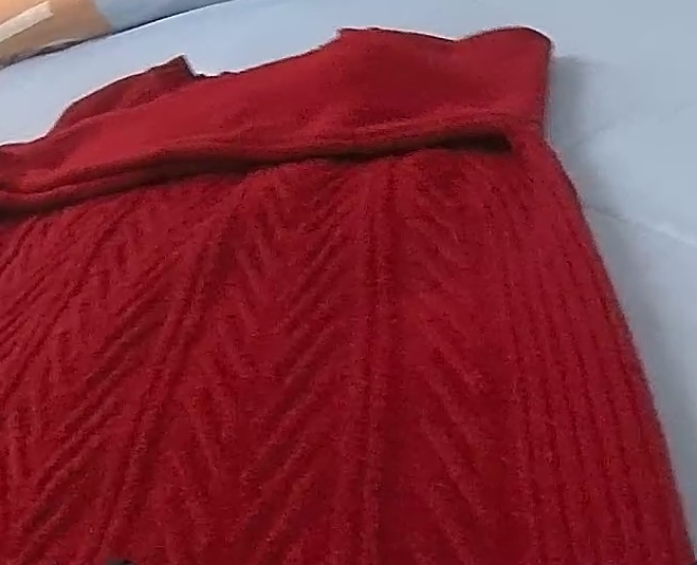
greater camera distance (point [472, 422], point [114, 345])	point [114, 345]
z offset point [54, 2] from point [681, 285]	0.592 meters
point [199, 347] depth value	0.242 meters
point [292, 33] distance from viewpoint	0.593 meters
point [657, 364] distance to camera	0.199 meters
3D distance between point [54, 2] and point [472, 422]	0.907 meters
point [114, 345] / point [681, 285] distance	0.224 meters
